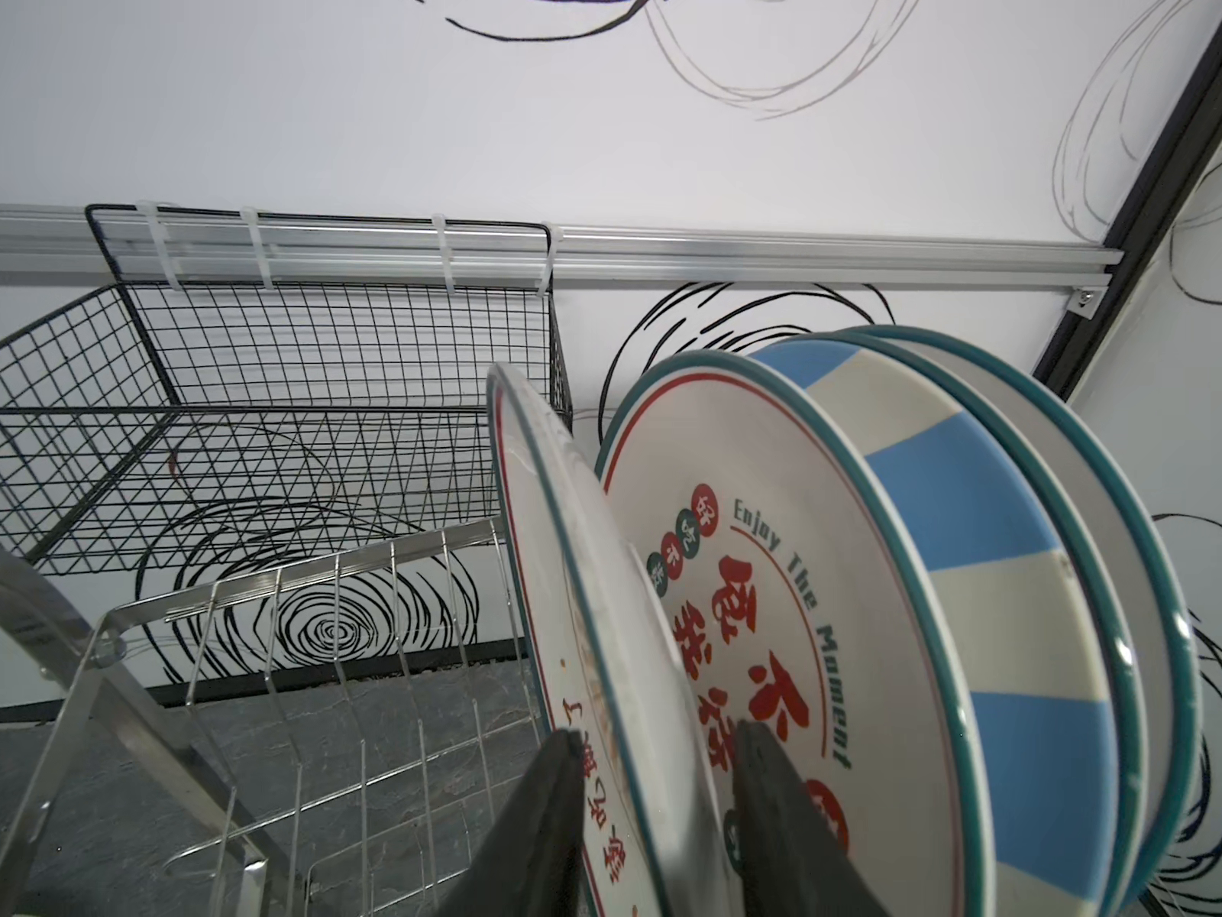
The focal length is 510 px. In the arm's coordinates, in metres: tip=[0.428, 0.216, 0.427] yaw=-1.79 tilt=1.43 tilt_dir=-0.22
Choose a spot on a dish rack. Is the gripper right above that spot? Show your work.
Dish rack: pixel (163, 746)
Where the gripper would land: (650, 748)
Gap right in the image ≈ -0.214 m
Gap up in the image ≈ 0.071 m
Image right, in the arm's axes = (cos(yaw), sin(yaw)) = (cos(-1.79), sin(-1.79)) = (-0.217, -0.976)
Image up, in the arm's axes = (-sin(yaw), cos(yaw)) = (0.976, -0.217)
Move = gap right * image right + gap up * image up = -0.214 * (-0.217, -0.976) + 0.071 * (0.976, -0.217) = (0.116, 0.193) m
Goal = tip + move = (0.428, 0.216) + (0.116, 0.193) = (0.544, 0.409) m
Distance to move = sqrt(0.116^2 + 0.193^2) = 0.225 m
Lined up (within 0.02 m)? 0.225 >= 0.02, so no
